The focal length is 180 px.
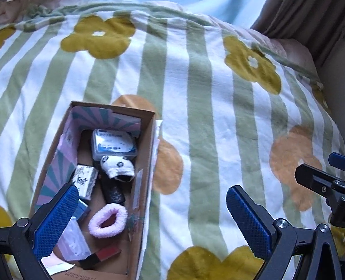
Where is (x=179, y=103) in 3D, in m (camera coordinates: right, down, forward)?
(0.023, -0.105, 0.497)

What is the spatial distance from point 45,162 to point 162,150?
0.890ft

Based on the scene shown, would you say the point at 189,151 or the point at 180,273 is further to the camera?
the point at 189,151

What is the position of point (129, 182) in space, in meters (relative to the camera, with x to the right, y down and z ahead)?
(-0.089, 0.091, 0.360)

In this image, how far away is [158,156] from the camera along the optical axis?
42.5 centimetres

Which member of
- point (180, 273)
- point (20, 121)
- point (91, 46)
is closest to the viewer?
point (180, 273)

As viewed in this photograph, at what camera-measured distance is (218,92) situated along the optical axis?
0.521m

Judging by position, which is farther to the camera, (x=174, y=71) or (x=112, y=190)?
(x=174, y=71)

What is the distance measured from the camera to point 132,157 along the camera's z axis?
1.201ft

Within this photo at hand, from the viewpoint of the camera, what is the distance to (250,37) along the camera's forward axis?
2.398 feet

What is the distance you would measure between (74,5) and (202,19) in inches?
25.02

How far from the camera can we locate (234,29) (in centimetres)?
71.2

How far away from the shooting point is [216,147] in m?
0.472

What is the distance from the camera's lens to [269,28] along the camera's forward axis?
66.8cm

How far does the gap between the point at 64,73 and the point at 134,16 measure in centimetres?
37.8

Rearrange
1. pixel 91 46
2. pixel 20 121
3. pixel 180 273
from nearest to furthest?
pixel 180 273, pixel 20 121, pixel 91 46

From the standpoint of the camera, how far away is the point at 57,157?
0.267 metres

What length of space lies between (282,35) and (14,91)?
1.229 meters

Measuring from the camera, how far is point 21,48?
1.492ft

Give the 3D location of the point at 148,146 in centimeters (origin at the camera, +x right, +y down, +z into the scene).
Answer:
(-4.4, 1.1, 32.1)

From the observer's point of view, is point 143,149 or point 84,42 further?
point 84,42

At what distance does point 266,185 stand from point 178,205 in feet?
0.872

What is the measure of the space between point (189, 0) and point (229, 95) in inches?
27.26
